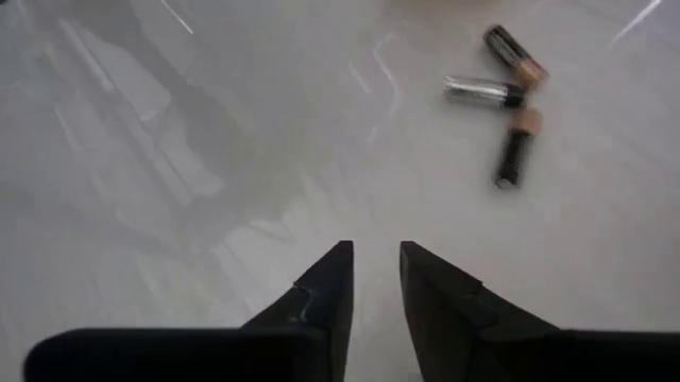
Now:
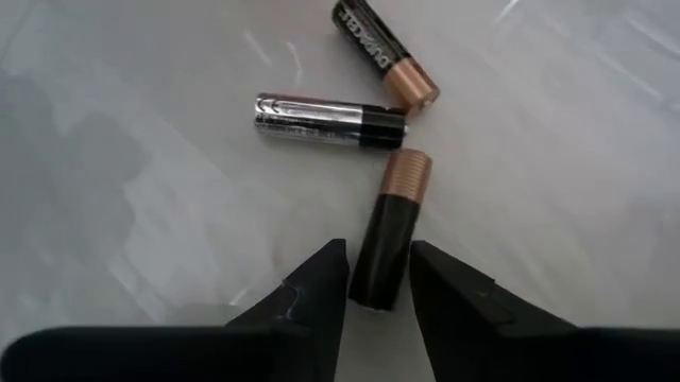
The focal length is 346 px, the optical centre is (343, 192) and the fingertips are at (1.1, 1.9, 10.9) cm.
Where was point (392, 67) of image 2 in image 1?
[519, 63]
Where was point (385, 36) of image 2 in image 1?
[515, 47]
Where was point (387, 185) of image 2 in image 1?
[513, 124]
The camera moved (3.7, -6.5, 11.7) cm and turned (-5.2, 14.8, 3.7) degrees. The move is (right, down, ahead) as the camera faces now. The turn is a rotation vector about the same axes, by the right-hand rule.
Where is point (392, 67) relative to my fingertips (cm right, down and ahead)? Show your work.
In image 1: (519, 63)
Lens distortion: small
Without the rotation = (519, 63) rotated by (5.2, -14.8, -3.7) degrees = (413, 31)
Parallax in y = 31 - 67 = -36 px
Pixels from centre = 31 - 192 = -161 px
Depth = (focal length * move down - pixels from centre * move ahead) / parallax = (346 * (-6.5) - (-161) * 11.7) / (-36) = (-2249 - (-1883.7)) / (-36) = -365.3 / (-36) = 10.1 cm
Right of the camera = (x - centre x) * depth / focal length = (392 - 343) * 10.1 / 346 = 1.4 cm
Down from the camera = (y - centre y) * depth / focal length = (67 - 192) * 10.1 / 346 = -3.6 cm
From the fingertips = (right, down, depth) - fingertips = (1.4, -3.6, 10.1) - (1.1, 1.9, 10.9) = (0.3, -5.5, -0.8) cm
Would the fingertips close on that exact spot? no
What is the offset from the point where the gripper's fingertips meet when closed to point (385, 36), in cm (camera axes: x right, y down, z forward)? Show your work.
In image 1: (515, 47)
Lens distortion: small, but the shift is too small to rely on once the turn is undone
Depth by eye ≈ 10.7 cm
Right of the camera = (x - centre x) * depth / focal length = (385 - 343) * 10.7 / 346 = 1.3 cm
Down from the camera = (y - centre y) * depth / focal length = (36 - 192) * 10.7 / 346 = -4.8 cm
From the fingertips = (right, down, depth) - fingertips = (1.3, -4.8, 10.7) - (1.1, 1.9, 10.9) = (0.2, -6.7, -0.2) cm
Would the fingertips close on that exact spot? no
